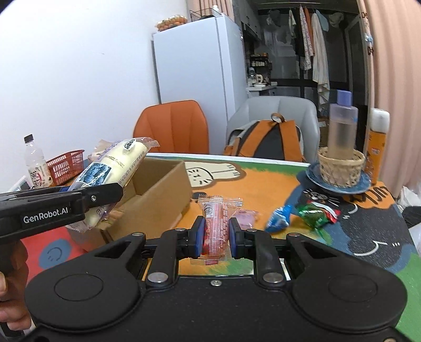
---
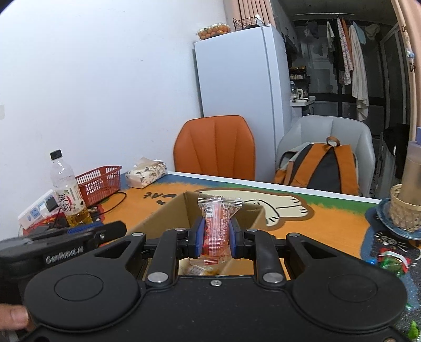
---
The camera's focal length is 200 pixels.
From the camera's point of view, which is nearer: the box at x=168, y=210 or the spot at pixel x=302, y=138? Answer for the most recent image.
the box at x=168, y=210
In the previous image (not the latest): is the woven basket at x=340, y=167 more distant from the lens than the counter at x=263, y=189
no
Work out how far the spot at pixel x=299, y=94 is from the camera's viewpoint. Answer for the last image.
around 200.3 centimetres
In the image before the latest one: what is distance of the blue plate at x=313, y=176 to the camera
around 40.0 centimetres
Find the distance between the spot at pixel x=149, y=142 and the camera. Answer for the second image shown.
around 100.5 centimetres
